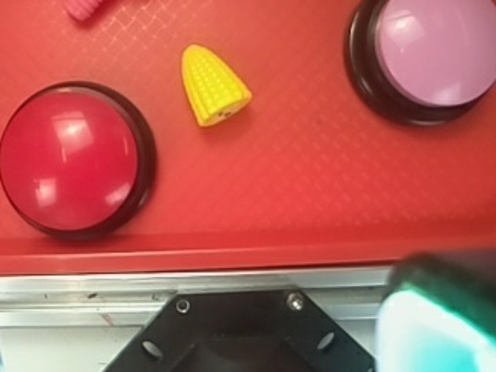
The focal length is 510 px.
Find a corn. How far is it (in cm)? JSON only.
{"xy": [216, 92], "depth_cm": 26.1}
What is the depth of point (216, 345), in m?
0.24
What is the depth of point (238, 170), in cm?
28.5
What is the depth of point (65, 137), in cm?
25.0
